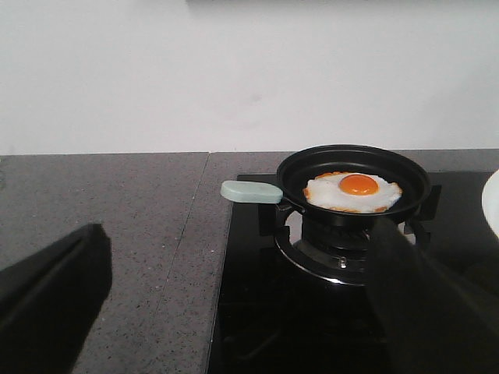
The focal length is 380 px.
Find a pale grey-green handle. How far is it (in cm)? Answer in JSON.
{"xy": [238, 191], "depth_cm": 35.2}
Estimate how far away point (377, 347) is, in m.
0.332
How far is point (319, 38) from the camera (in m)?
0.630
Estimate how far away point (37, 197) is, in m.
0.600
